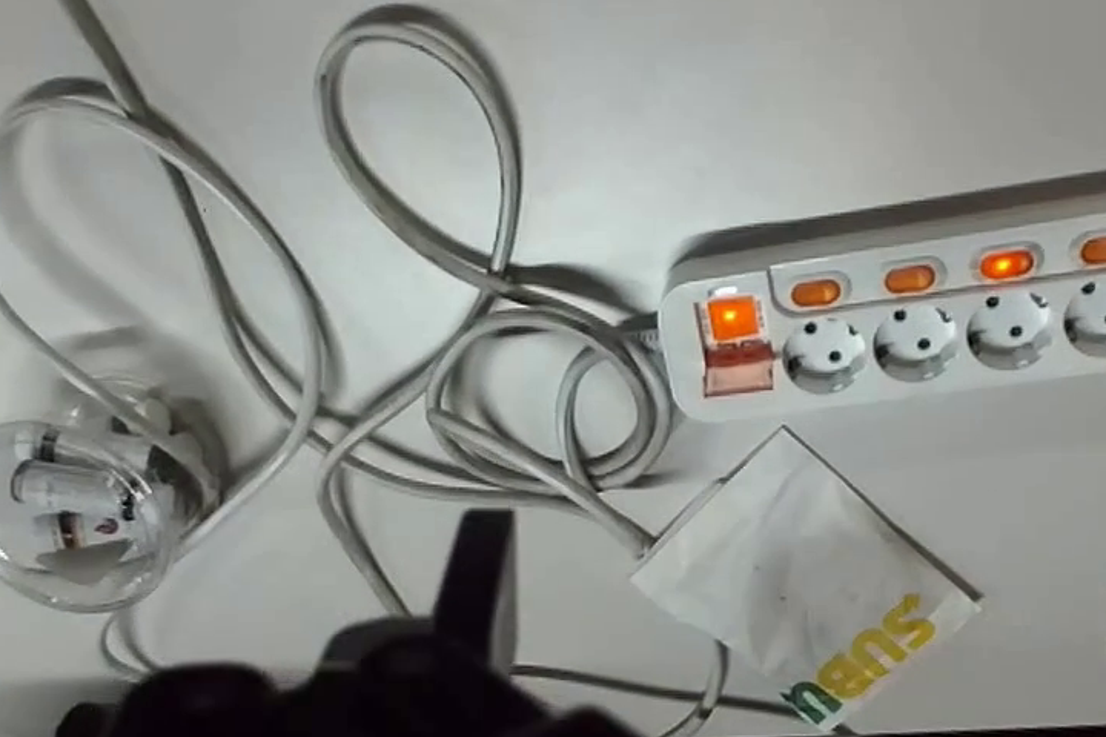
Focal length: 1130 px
How wide must the gripper open to fit around the white paper packet? 15.5 cm or so.
How far away from the viewer does the white paper packet sit? The white paper packet sits about 62.7 cm away.
